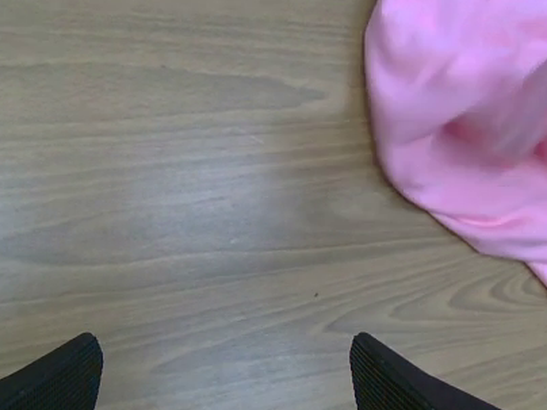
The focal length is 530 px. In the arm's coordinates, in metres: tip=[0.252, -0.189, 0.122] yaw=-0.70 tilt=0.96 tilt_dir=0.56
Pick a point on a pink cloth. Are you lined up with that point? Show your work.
Pink cloth: at (521, 62)
Spot straight below the gripper: (138, 316)
Gap right in the image ≈ 0.232 m
Gap up in the image ≈ 0.151 m
Image right, in the arm's axes = (cos(yaw), sin(yaw)) = (cos(-0.70), sin(-0.70)) = (0.765, -0.644)
Image up, in the arm's axes = (-sin(yaw), cos(yaw)) = (0.644, 0.765)
Move = gap right · image right + gap up · image up = 0.232 · (0.765, -0.644) + 0.151 · (0.644, 0.765) = (0.275, -0.034) m
Target = tip + move = (0.252, -0.189) + (0.275, -0.034) = (0.527, -0.223) m
Length of the move = √(0.275² + (-0.034)²) = 0.277 m
Lined up (within 0.02 m)? 0.277 ≥ 0.02, so no
